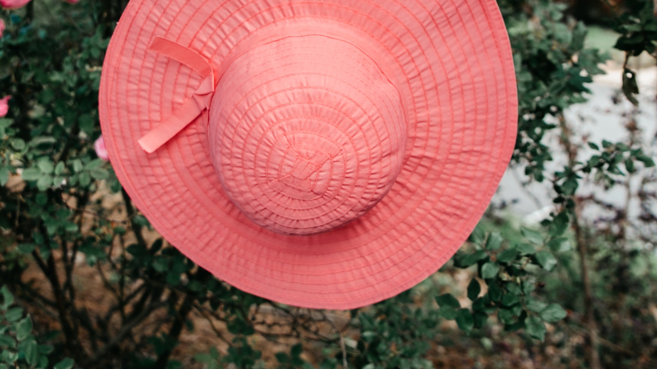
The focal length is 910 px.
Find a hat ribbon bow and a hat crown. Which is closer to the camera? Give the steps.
Hat ribbon bow: at (190, 102), depth: about 91.2 cm
Hat crown: at (305, 129), depth: about 81.2 cm
Comparison: 81.2 < 91.2
Answer: hat crown
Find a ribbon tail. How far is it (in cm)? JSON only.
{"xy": [174, 123], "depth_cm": 91.5}
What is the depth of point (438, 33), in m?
0.881
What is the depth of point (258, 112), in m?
0.817
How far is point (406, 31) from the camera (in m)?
0.883
